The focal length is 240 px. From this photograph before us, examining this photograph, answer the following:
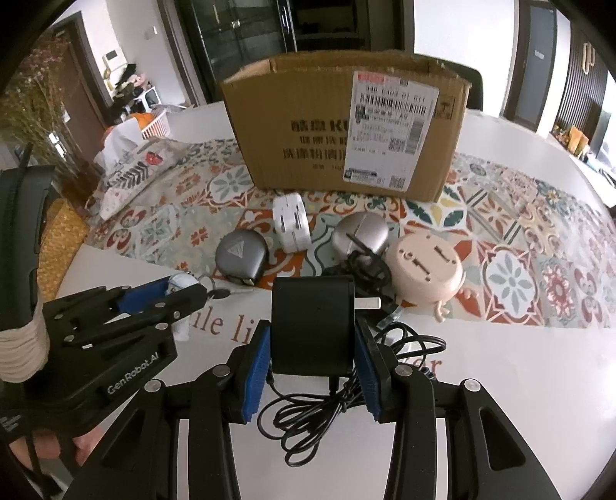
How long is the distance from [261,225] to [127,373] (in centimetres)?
22.1

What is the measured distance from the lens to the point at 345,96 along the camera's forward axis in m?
0.17

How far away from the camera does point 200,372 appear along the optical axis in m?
0.19

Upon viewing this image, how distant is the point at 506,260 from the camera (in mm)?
204

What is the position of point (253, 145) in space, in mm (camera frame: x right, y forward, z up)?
(-64, 237, 134)

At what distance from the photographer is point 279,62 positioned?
250mm

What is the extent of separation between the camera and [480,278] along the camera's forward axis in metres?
0.20

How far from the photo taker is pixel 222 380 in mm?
70

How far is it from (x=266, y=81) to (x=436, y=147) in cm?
17.6

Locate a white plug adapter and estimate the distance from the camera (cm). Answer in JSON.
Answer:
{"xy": [291, 223], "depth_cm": 20.5}

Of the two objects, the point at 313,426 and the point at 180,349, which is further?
the point at 180,349

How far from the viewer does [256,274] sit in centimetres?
21.3

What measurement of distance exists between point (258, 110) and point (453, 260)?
0.753 feet

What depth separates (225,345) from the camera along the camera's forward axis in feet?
0.65

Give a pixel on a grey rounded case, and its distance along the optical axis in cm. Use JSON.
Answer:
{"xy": [241, 254], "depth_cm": 21.5}

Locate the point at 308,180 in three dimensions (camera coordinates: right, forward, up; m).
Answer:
(-0.003, 0.271, 0.100)

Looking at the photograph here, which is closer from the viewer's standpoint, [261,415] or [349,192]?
[261,415]

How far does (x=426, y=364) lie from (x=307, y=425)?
0.384ft

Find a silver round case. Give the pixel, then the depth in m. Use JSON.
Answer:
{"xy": [360, 235], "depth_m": 0.209}

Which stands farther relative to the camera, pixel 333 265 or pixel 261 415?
pixel 333 265

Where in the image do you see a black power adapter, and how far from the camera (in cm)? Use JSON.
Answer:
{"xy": [313, 327], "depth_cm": 11.2}
